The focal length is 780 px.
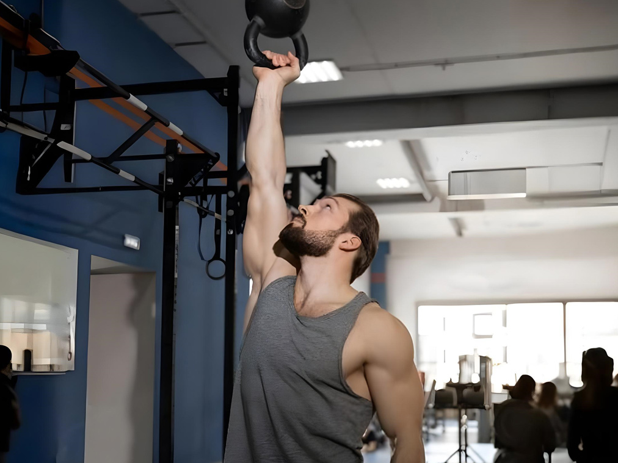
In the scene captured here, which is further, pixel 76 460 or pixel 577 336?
pixel 577 336

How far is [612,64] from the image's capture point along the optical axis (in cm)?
610

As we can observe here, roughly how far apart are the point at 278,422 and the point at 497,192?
18.9ft

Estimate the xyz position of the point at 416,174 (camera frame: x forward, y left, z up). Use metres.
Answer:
(8.07, -1.11, 0.59)

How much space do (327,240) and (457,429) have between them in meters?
5.77

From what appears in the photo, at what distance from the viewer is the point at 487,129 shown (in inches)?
266

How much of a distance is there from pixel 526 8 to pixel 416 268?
2454mm

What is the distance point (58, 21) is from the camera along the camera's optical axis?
4.45 metres

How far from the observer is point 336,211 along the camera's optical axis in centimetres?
153

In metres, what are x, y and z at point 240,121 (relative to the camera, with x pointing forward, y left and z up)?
(7.51, 0.66, 1.07)

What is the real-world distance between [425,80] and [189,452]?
3.59m

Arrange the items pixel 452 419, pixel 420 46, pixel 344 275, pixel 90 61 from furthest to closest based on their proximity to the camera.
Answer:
pixel 452 419 → pixel 420 46 → pixel 90 61 → pixel 344 275

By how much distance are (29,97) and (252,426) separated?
325 cm

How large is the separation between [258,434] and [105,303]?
4.88 m

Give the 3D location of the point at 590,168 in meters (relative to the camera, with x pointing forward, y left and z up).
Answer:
(6.93, -2.49, 0.56)

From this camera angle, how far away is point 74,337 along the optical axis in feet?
14.9

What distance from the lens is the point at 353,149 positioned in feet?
24.9

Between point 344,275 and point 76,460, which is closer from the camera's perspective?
point 344,275

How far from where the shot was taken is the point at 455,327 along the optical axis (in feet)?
21.1

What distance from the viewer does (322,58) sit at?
19.7 ft

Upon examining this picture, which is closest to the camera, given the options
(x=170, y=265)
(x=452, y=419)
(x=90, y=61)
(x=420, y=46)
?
(x=170, y=265)

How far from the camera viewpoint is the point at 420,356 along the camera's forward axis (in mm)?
6503

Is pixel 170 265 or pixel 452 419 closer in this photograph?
pixel 170 265
